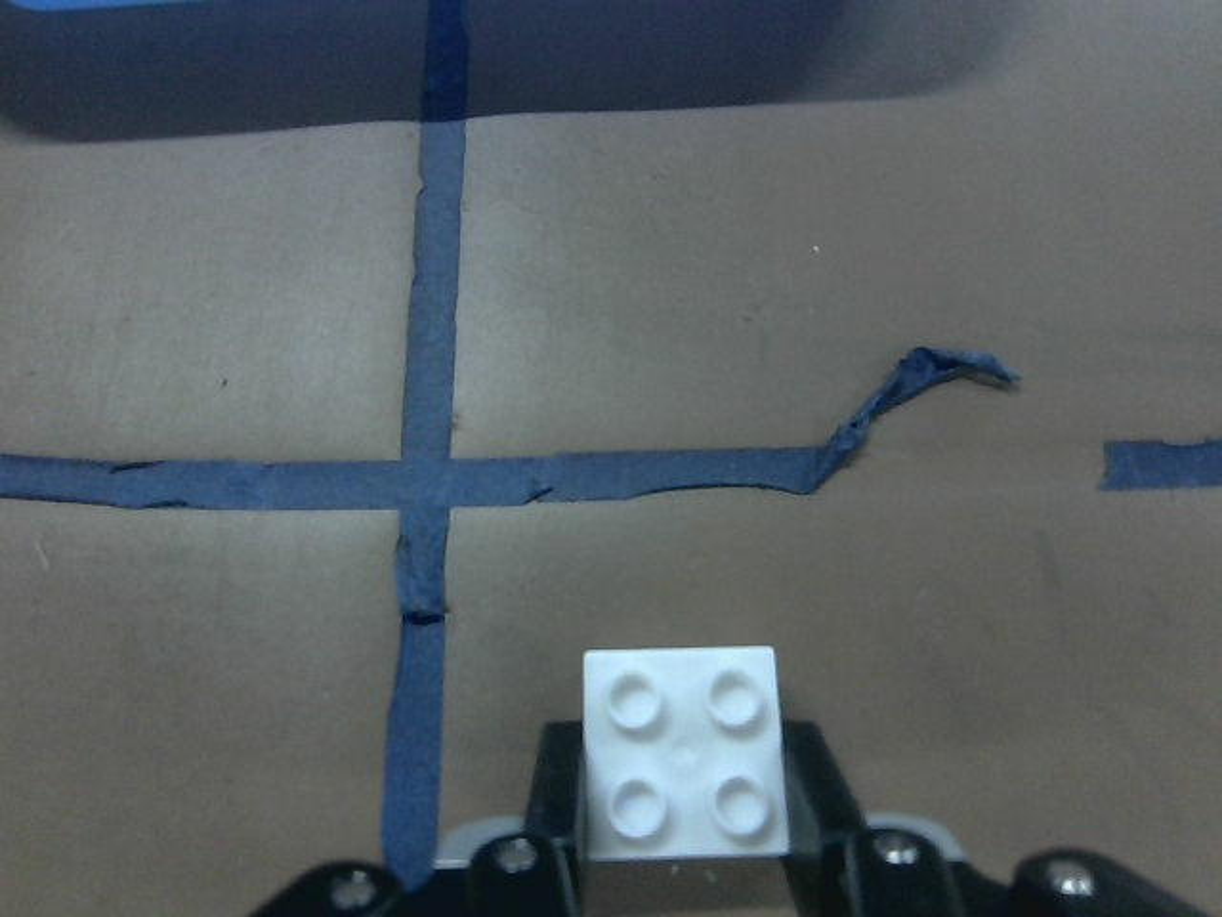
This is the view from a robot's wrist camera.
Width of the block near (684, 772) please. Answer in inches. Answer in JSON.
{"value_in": 1.2}
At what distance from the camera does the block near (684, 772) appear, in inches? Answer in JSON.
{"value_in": 5.6}
